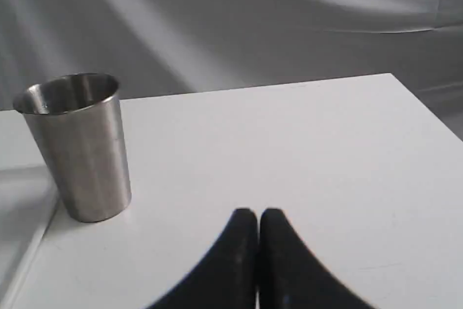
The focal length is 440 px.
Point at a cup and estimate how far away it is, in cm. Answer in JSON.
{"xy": [79, 148], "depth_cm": 37.5}
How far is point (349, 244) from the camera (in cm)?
38.9
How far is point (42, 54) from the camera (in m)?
1.099
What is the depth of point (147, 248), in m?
0.387
